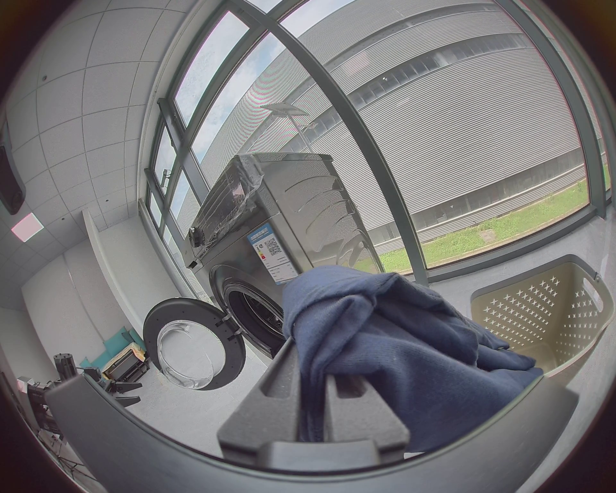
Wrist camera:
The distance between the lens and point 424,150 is 62.5 cm.
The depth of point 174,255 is 286.8 cm.
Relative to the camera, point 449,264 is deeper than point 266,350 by 19.8 cm.
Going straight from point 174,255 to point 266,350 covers 345.9 cm.
